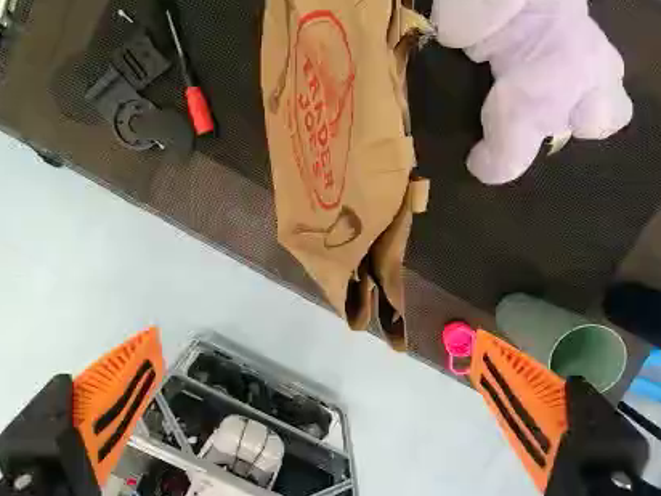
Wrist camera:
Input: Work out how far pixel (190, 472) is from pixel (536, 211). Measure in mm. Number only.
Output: 749
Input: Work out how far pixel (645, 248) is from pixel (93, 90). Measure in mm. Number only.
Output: 856
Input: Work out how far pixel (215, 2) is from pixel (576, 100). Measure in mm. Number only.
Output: 479
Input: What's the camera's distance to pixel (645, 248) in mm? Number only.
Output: 602
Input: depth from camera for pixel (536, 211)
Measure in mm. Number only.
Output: 589
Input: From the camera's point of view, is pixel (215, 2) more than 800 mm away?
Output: Nope
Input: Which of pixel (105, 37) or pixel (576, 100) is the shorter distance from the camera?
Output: pixel (576, 100)
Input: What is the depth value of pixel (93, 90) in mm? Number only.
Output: 534
